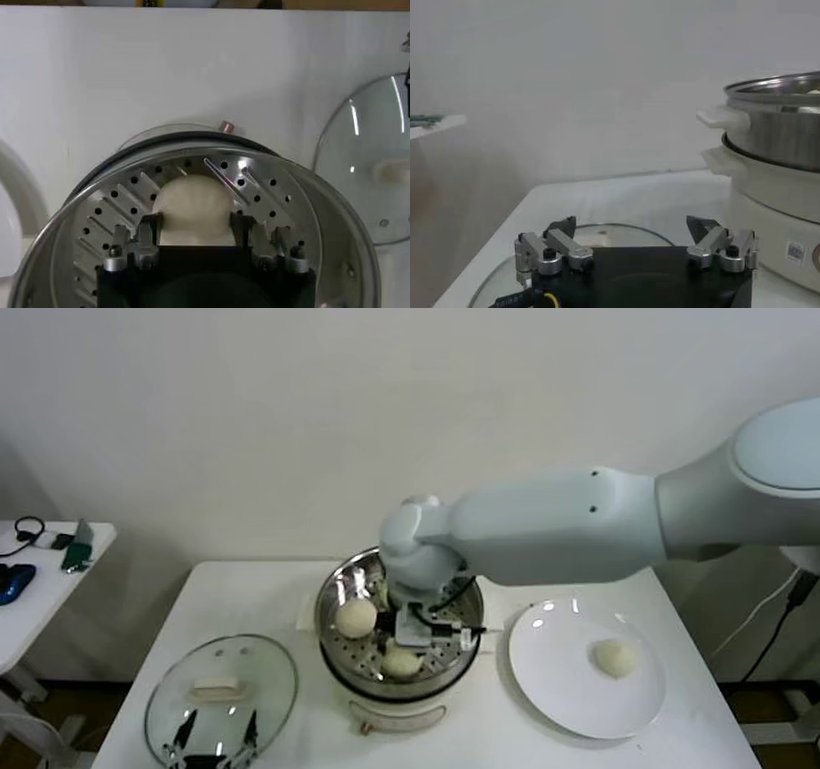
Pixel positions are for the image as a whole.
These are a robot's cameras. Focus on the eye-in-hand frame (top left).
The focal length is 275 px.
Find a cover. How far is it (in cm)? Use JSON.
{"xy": [382, 159], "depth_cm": 43.5}
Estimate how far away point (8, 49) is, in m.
0.343
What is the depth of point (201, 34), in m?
0.367
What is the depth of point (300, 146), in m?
0.417
